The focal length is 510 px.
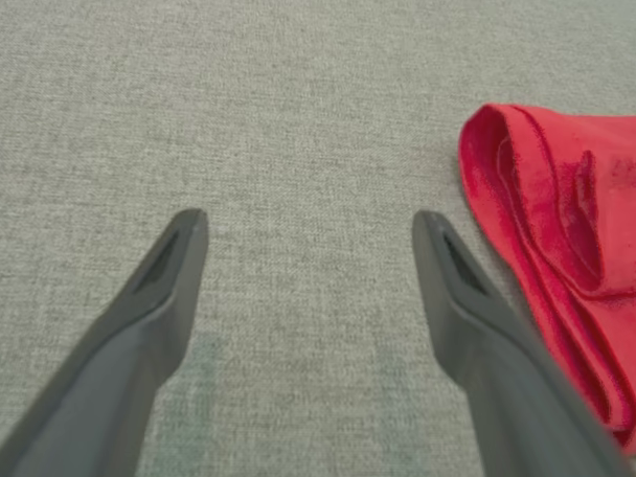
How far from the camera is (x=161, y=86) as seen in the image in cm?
18.2

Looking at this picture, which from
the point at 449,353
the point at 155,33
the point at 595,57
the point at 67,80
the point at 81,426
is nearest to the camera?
the point at 81,426

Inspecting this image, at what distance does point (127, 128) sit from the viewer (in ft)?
0.55

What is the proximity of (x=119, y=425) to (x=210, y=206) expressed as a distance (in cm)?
9.3

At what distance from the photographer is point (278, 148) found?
0.17 m

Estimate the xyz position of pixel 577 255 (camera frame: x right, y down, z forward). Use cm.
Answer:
(7.9, 0.5, 15.7)

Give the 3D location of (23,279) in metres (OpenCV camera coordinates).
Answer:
(-0.077, 0.011, 0.131)

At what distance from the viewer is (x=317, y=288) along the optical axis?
5.78 inches

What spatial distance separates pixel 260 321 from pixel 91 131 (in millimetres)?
87

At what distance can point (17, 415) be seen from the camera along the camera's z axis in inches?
4.52

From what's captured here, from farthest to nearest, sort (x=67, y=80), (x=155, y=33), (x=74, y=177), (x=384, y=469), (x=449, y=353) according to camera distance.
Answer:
1. (x=155, y=33)
2. (x=67, y=80)
3. (x=74, y=177)
4. (x=384, y=469)
5. (x=449, y=353)

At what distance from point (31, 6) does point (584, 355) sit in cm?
23.9

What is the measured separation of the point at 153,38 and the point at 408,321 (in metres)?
0.15

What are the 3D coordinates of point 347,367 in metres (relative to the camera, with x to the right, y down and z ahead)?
(0.008, 0.033, 0.136)

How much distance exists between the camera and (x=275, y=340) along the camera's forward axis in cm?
13.6

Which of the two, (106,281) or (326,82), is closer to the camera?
(106,281)

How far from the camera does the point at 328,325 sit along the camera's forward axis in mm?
141

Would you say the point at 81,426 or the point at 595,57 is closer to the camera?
the point at 81,426

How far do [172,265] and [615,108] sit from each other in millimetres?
217

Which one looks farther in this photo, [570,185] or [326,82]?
[326,82]

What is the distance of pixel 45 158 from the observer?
154 mm

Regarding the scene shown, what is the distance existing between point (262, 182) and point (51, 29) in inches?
4.45

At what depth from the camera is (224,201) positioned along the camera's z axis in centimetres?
15.8
